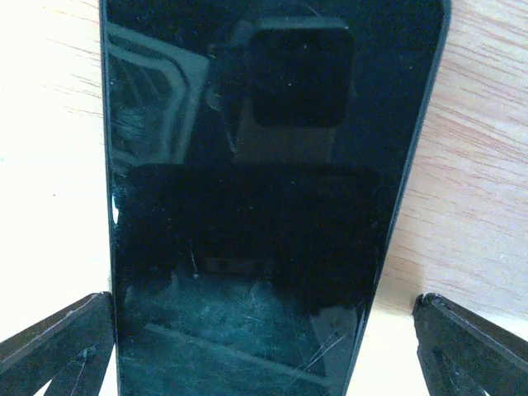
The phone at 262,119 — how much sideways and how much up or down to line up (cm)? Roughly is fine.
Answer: 0 left; 6 up
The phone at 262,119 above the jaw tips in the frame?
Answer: yes
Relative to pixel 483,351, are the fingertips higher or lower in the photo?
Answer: higher
